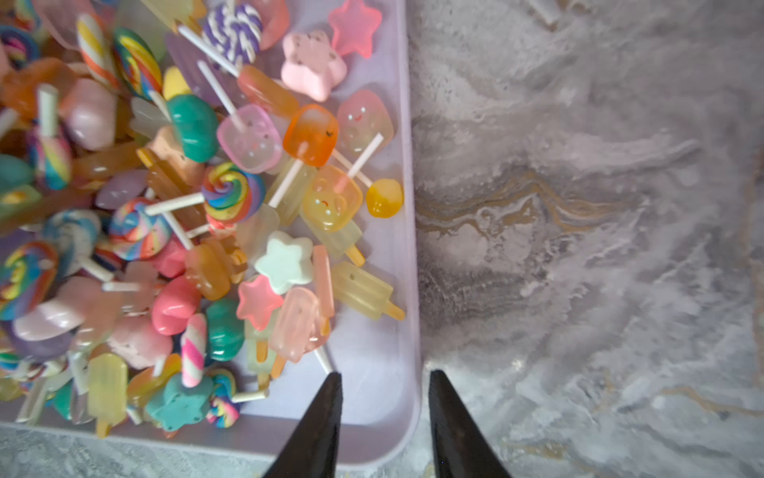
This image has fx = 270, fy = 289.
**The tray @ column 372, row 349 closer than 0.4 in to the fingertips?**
No.

